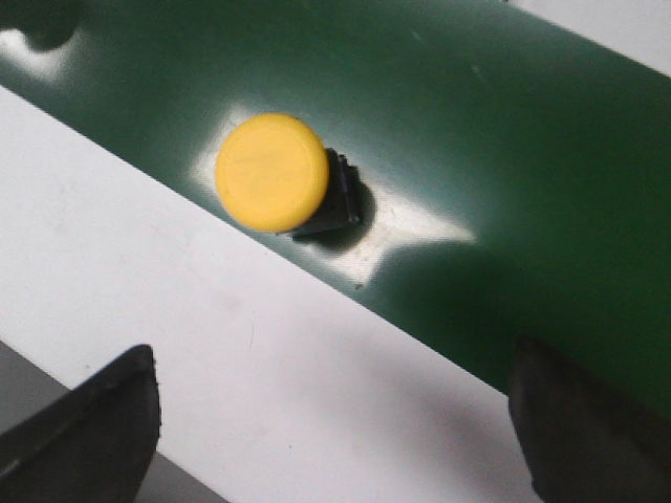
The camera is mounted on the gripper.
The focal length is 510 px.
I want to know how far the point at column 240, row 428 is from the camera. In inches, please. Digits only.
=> 12.4
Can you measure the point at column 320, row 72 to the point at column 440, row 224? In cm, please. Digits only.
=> 9.0
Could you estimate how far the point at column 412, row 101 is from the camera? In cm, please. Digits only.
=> 23.2
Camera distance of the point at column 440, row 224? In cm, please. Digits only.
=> 22.8
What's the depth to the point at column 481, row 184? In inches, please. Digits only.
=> 8.9
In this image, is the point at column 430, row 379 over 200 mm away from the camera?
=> Yes
